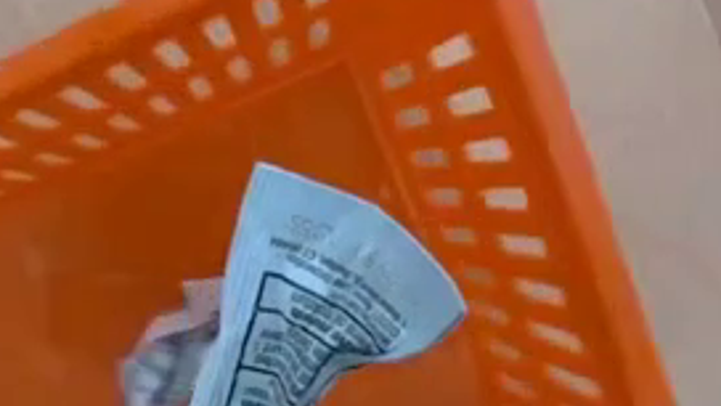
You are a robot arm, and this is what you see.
(1) depth from camera for the spot at (343, 317)
A: 26.8 cm
B: 12.6 cm
Solution: B: 12.6 cm
(2) Which lies at a shorter distance from the camera: the spot at (96, 248) or the spot at (383, 240)?
A: the spot at (96, 248)
B: the spot at (383, 240)
Solution: B: the spot at (383, 240)
(3) please estimate depth for the spot at (282, 134)
A: 16.0 cm
B: 10.3 cm
C: 6.6 cm
D: 24.9 cm
Solution: A: 16.0 cm
(4) Would you say the spot at (618, 43) lies more than 33 cm from where the camera is?
A: Yes
B: No
Solution: B: No
(5) Work out how far the spot at (200, 126) is from the camera's viewpoint.
A: 2.3 cm
B: 15.9 cm
C: 4.3 cm
D: 8.3 cm
Solution: B: 15.9 cm
(6) So how far away from us is the spot at (181, 216) in this picture?
A: 129.9 cm
B: 64.6 cm
C: 16.0 cm
D: 32.2 cm
Solution: C: 16.0 cm
(7) Estimate how far the spot at (343, 317) lies from the spot at (282, 134) in the physical scene.
A: 4.6 cm
B: 2.1 cm
C: 10.2 cm
Solution: A: 4.6 cm
